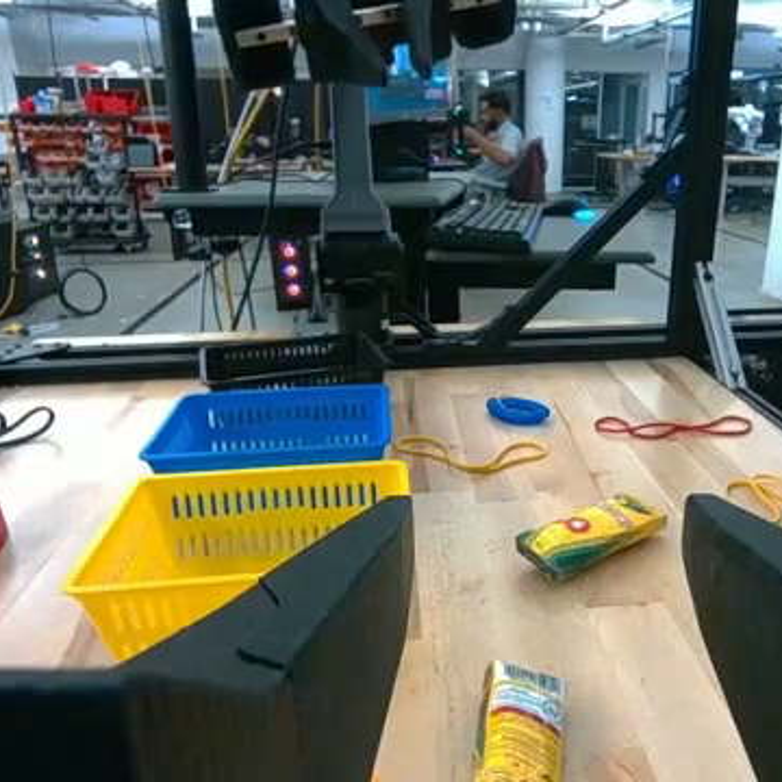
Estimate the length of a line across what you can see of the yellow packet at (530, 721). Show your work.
True size ≈ 3.2 cm
Opposite edges: (480, 720), (561, 723)
Apparent size = √((561 - 480)² + (723 - 720)²) = 81 px
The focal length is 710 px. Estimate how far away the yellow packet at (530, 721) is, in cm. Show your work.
Depth = focal length × true size / apparent size = 710 × 3.2 / 81 = 28.0 cm
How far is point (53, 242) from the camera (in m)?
4.710
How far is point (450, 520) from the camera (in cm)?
46.3
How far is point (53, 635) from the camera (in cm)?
35.6
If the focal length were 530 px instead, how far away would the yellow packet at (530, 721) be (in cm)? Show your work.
Depth = focal length × true size / apparent size = 530 × 3.2 / 81 = 20.9 cm
